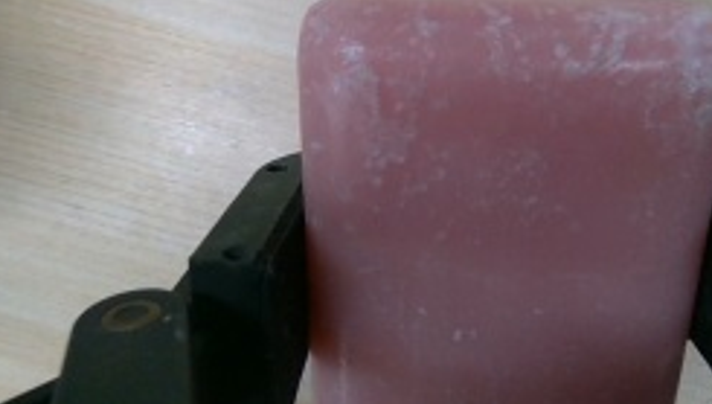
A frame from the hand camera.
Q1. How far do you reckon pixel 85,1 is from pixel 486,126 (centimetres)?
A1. approx. 10.6cm

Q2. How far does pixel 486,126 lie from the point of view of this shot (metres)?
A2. approx. 0.069m

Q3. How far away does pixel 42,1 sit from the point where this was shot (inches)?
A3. approx. 5.6in

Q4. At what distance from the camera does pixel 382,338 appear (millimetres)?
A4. approx. 82mm

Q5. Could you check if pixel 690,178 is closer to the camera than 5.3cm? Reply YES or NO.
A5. NO

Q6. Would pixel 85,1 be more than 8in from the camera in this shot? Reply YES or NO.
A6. NO

